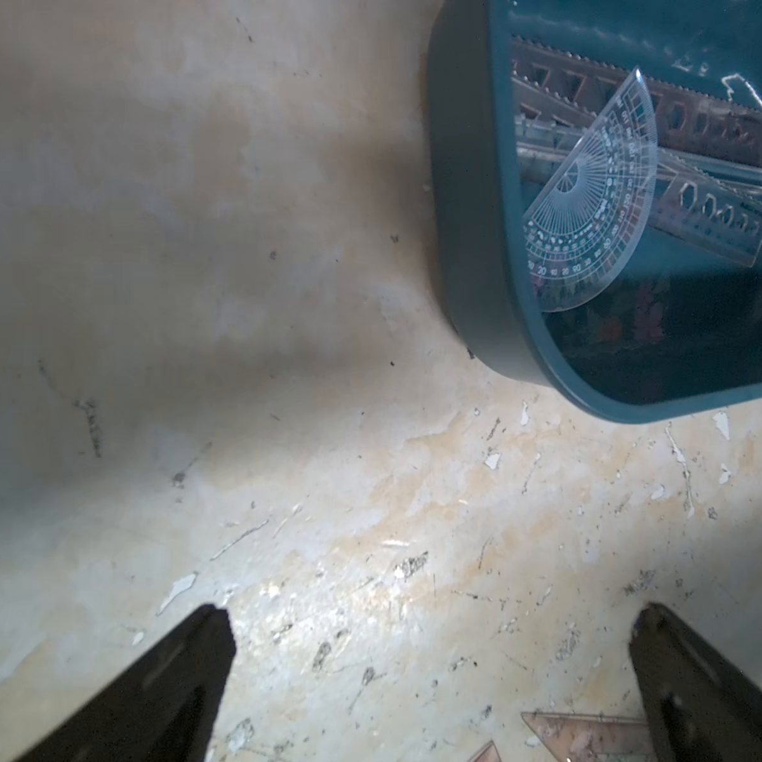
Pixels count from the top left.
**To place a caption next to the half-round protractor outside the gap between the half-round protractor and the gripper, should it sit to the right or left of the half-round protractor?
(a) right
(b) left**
a

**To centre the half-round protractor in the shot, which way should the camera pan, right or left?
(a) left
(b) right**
b

